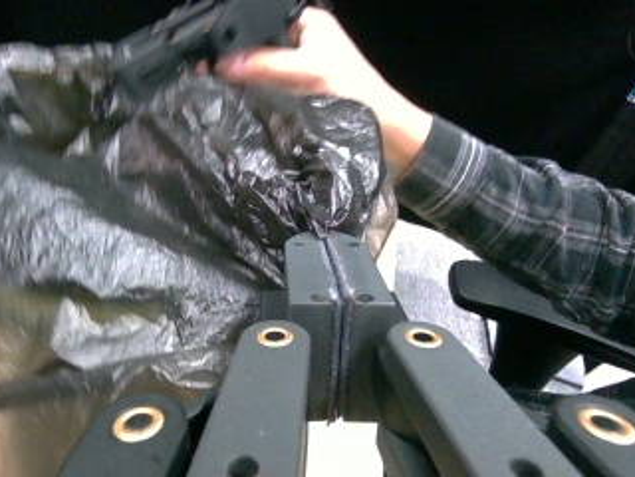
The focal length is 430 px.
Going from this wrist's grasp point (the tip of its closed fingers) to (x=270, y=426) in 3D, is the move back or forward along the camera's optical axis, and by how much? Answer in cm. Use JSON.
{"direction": "back", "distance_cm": 6.1}

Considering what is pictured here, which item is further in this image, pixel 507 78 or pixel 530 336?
pixel 507 78

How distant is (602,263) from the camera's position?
1.241 ft

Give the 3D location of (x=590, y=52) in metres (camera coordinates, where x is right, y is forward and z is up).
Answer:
(0.677, 1.124, 0.463)

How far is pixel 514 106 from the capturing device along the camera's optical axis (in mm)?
1230

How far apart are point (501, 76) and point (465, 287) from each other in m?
0.891

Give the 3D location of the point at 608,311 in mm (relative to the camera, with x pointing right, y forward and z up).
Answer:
(254, 397, -64)

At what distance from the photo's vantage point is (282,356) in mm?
67

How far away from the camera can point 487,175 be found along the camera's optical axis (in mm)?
336

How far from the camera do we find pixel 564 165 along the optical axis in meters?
1.304

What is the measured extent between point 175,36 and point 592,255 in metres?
0.365

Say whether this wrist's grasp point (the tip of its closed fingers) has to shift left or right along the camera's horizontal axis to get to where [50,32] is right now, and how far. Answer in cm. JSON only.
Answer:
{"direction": "left", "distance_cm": 89.0}

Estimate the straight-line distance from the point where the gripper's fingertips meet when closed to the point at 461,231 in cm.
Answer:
27.3

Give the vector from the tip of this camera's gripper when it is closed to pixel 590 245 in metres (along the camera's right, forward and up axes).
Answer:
(0.223, 0.258, 0.002)

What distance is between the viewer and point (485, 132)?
128.9cm

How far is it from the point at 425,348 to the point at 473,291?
1.546ft

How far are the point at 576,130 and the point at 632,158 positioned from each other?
150mm

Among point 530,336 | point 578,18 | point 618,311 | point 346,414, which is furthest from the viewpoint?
point 578,18

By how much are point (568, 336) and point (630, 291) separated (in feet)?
0.396

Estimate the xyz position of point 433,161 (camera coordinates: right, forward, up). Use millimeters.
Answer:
(85, 325, 56)

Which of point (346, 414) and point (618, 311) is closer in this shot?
point (346, 414)

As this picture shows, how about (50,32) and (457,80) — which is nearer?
(457,80)

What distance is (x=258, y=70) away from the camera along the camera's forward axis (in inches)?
11.20

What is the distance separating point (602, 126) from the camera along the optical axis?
1.222 meters

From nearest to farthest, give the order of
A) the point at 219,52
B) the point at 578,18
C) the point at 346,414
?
the point at 346,414 < the point at 219,52 < the point at 578,18

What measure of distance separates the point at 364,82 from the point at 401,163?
0.066 m

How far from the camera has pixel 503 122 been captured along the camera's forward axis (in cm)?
126.2
